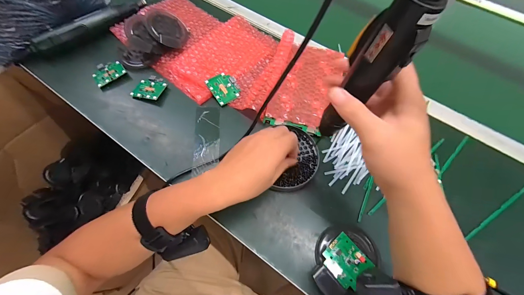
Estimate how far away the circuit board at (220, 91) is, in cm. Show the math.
Edges: (217, 75), (231, 101)
True size: about 5.9 cm
Size in pixels = sqrt((231 - 217)^2 + (101 - 75)^2) = 30 px
Focal length: about 230 px
Distance from the camera = focal length * true size / size in pixels = 230 * 5.9 / 30 = 45.2 cm
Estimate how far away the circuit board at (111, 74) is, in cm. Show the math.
Edges: (94, 79), (121, 63)
True size: about 6.4 cm
Size in pixels = sqrt((121 - 94)^2 + (79 - 63)^2) = 31 px
Distance from the camera = focal length * true size / size in pixels = 230 * 6.4 / 31 = 47.5 cm
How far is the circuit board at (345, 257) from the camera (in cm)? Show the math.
Edges: (322, 253), (356, 289)
True size: about 6.8 cm
Size in pixels = sqrt((356 - 322)^2 + (289 - 253)^2) = 50 px
Distance from the camera = focal length * true size / size in pixels = 230 * 6.8 / 50 = 31.3 cm
